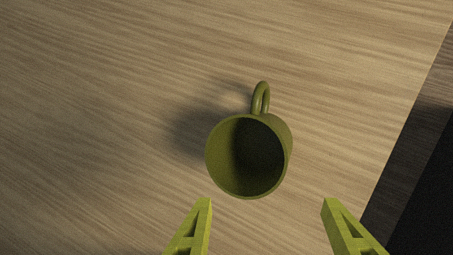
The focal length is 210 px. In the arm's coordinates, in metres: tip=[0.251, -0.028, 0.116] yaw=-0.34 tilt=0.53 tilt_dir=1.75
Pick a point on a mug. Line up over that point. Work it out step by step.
Mug: at (249, 150)
Going straight down, the gripper lands at: (286, 152)
Gap right in the picture: about -0.056 m
Gap up in the picture: about -0.018 m
Picture right, in the arm's axes = (cos(yaw), sin(yaw)) = (cos(-0.34), sin(-0.34)) = (0.943, -0.333)
Picture up, in the arm's axes = (-sin(yaw), cos(yaw)) = (0.333, 0.943)
Move = gap right * picture right + gap up * picture up = -0.056 * (0.943, -0.333) + (-0.018) * (0.333, 0.943) = (-0.059, 0.002) m
Target = tip + move = (0.251, -0.028) + (-0.059, 0.002) = (0.192, -0.026) m
Length of the move = sqrt((-0.059)^2 + 0.002^2) = 0.059 m
Lined up before the move (within 0.02 m)? 0.059 >= 0.02, so no
